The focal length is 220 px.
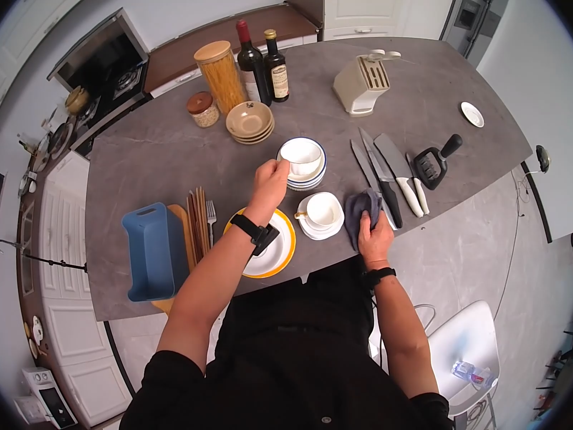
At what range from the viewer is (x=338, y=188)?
57.6cm

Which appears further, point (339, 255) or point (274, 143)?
point (274, 143)

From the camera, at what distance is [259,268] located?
0.495m

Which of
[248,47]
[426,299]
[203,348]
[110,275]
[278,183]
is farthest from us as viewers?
[426,299]

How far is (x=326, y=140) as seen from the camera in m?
0.622

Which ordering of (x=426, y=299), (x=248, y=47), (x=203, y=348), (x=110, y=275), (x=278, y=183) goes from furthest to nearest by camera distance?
1. (x=426, y=299)
2. (x=110, y=275)
3. (x=248, y=47)
4. (x=278, y=183)
5. (x=203, y=348)

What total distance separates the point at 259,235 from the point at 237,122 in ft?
1.166

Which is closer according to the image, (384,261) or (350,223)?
(384,261)

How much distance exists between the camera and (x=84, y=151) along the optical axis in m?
1.046

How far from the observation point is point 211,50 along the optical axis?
0.418 meters

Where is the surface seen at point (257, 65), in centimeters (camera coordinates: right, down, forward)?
(-7.8, -41.3, 50.5)

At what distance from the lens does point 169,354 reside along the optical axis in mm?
228

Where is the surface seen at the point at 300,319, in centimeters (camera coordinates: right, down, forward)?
(2.8, 20.9, 40.6)

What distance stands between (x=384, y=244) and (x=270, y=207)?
28.1 centimetres

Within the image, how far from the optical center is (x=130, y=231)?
0.498 meters

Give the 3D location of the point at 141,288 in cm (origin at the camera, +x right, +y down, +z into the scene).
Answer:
(-39.6, 20.6, 48.4)

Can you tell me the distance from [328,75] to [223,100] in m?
0.417

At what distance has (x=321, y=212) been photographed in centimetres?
48.7

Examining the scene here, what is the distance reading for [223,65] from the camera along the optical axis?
0.453m

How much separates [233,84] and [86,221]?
0.790 metres

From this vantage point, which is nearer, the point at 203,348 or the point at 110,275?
the point at 203,348

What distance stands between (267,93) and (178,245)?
1.735 ft

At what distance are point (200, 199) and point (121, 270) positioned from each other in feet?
1.262
